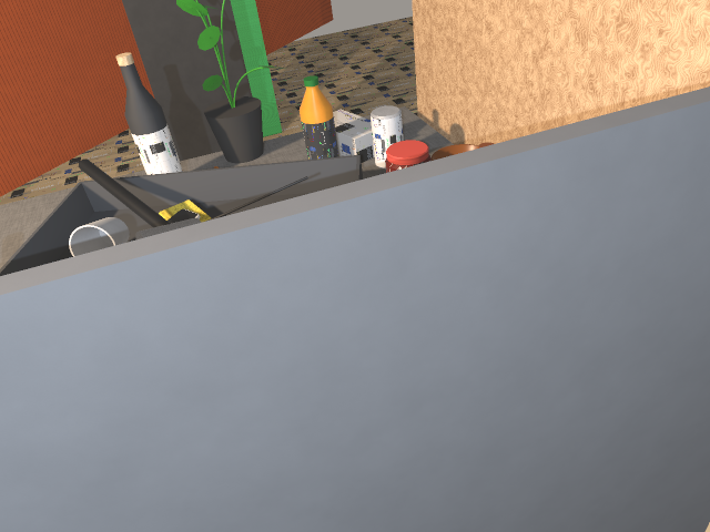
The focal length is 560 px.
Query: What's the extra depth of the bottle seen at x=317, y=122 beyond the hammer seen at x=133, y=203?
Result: 155 millimetres
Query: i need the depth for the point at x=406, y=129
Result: 1392 millimetres
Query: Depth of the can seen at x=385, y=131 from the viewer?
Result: 1170 millimetres
